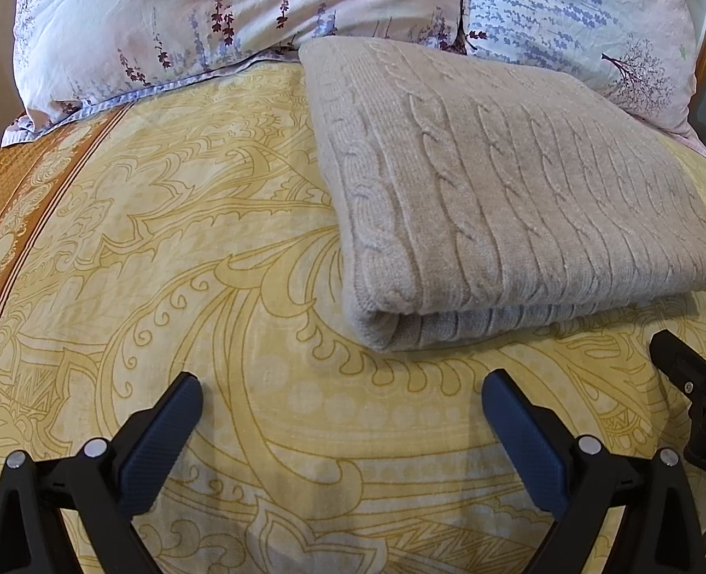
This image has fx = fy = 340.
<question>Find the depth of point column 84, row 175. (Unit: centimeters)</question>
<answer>Somewhere near 18.5 cm.</answer>
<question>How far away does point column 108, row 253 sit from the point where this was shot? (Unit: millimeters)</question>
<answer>Its depth is about 141 mm.</answer>
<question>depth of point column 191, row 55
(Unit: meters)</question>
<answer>About 0.228 m.</answer>
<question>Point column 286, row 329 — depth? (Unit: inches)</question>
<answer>The depth is 4.8 in.</answer>
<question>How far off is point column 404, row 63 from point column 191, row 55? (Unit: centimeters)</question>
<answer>Straight line: 22.6 cm.</answer>
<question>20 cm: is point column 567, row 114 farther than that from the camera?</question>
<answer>No.</answer>
